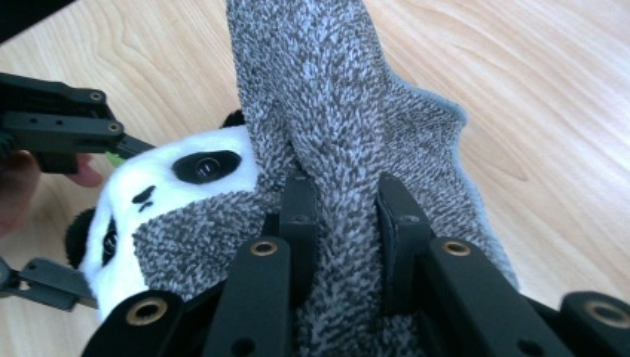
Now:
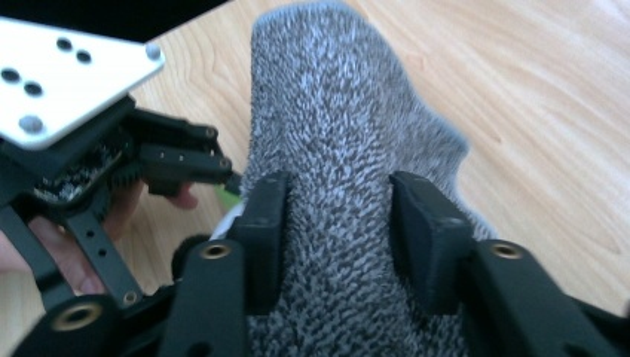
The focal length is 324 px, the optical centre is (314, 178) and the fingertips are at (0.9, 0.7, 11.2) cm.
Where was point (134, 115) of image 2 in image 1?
out of view
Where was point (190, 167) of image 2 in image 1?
[73, 133]
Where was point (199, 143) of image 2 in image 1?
[87, 109]
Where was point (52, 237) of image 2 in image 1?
out of view
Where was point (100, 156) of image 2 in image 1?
out of view
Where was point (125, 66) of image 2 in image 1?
out of view
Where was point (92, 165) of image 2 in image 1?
out of view
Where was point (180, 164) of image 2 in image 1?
[59, 131]
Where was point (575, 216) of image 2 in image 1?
[487, 149]
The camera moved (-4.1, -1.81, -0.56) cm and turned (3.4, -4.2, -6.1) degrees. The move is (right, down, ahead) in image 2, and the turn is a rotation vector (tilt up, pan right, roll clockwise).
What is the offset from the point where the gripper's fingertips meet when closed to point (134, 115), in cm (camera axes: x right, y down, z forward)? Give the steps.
In image 1: out of view, so can't triangulate
Depth ≈ 16.0 cm
Right of the camera = (x − centre x) × depth / focal length = (134 − 314) × 16.0 / 324 = -8.9 cm
Down from the camera = (y − centre y) × depth / focal length = (115 − 178) × 16.0 / 324 = -3.1 cm
Offset = (right, down, depth) − fingertips = (-8.9, -3.1, 16.0) − (0.9, 0.7, 11.2) = (-9.8, -3.8, 4.8) cm
Between the fingers? no
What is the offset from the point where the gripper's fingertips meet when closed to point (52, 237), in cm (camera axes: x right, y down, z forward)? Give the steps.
In image 1: out of view, so can't triangulate
Depth ≈ 14.7 cm
Right of the camera = (x − centre x) × depth / focal length = (52 − 314) × 14.7 / 324 = -11.9 cm
Down from the camera = (y − centre y) × depth / focal length = (237 − 178) × 14.7 / 324 = 2.7 cm
Offset = (right, down, depth) − fingertips = (-11.9, 2.7, 14.7) − (0.9, 0.7, 11.2) = (-12.8, 2.0, 3.5) cm
Between the fingers? no
